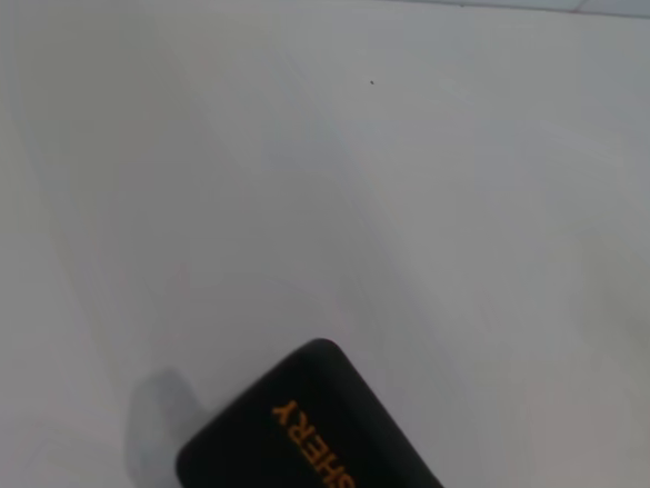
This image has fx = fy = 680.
Operator: Can you measure point (19, 388) to point (357, 155)? (Unit: centimeters) Leave out the unit.
Robot: 21.5
Operator: Guess how far point (19, 388) is from the lens. (Unit: centimeters) Leave out the unit.
Robot: 24.7
Operator: I need to know: is point (453, 77) nearer the camera than point (370, 306) is? True or false?
Robot: False.
